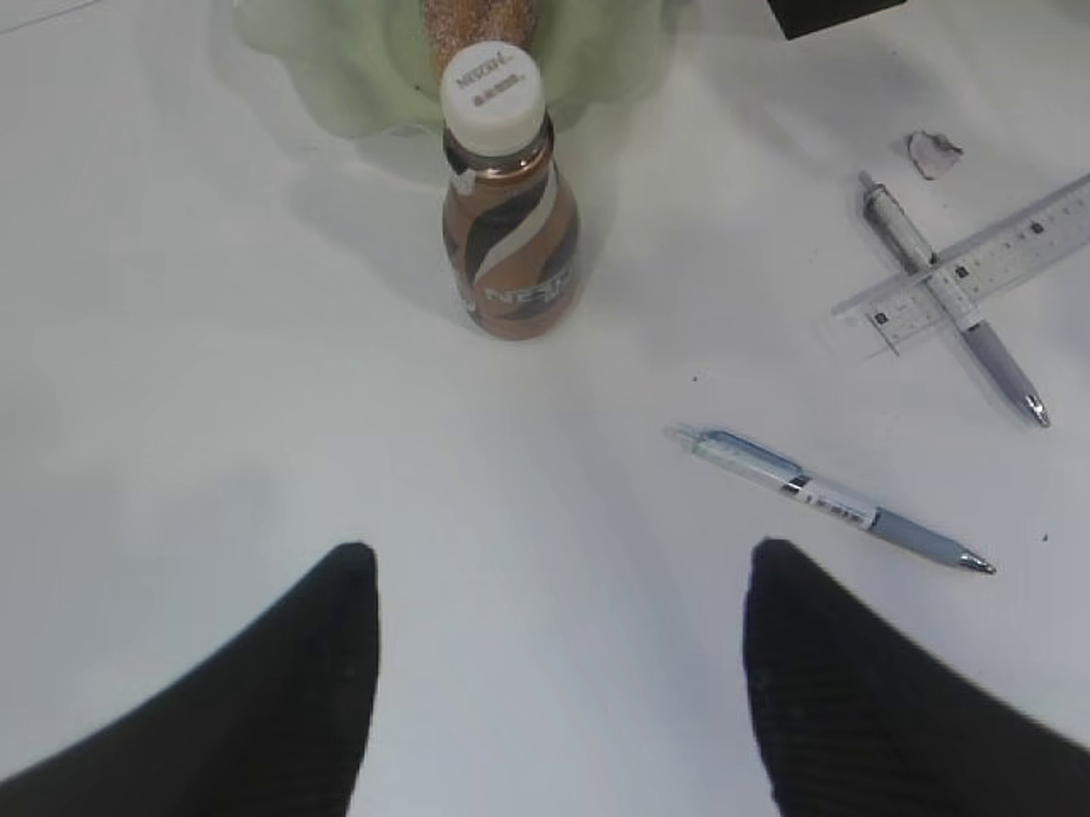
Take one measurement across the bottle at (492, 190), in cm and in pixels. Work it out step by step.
Real span ≈ 4.7 cm
Edge pixels: (448, 191), (569, 189)
Span in the image = sqrt((569 - 448)^2 + (191 - 189)^2) = 121 px
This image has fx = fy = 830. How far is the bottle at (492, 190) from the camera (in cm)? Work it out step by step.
Distance = focal length * real span / span in the image = 830 * 4.7 / 121 = 32.2 cm
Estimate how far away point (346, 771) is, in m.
0.105
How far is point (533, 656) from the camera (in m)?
0.365
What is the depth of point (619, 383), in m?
0.398
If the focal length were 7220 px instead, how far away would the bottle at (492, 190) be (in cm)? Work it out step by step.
Distance = focal length * real span / span in the image = 7220 * 4.7 / 121 = 280.4 cm
